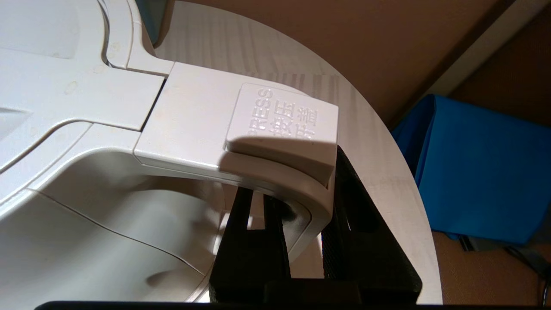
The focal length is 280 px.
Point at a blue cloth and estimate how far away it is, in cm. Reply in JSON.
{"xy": [477, 152], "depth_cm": 46.6}
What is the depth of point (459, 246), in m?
0.511
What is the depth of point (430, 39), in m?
0.431
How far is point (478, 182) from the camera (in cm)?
47.1
